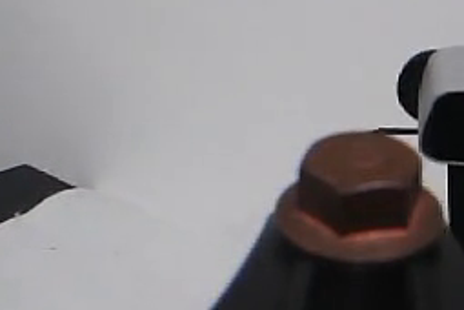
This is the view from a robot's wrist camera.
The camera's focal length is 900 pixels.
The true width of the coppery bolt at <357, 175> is 14 mm.
